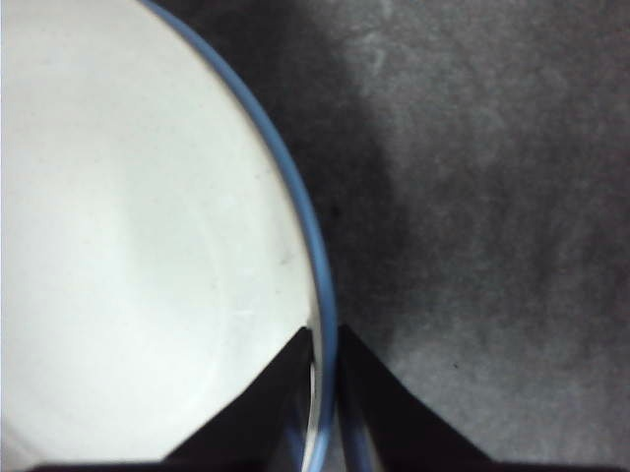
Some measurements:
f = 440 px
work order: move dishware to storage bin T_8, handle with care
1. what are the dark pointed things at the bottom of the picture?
gripper fingertips
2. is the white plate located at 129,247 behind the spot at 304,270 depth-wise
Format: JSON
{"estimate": true}
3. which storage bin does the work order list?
bin T_8
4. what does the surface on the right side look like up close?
it's dark grey with a mottled, blotchy look and some lighter patches.
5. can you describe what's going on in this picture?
a pale, round dish with a blue edge fills the left side, sitting on a dark grey mottled surface. the dark tips of a gripper are at the bottom, right by the dish's rim. nothing appears to be on the visible part of the dish.
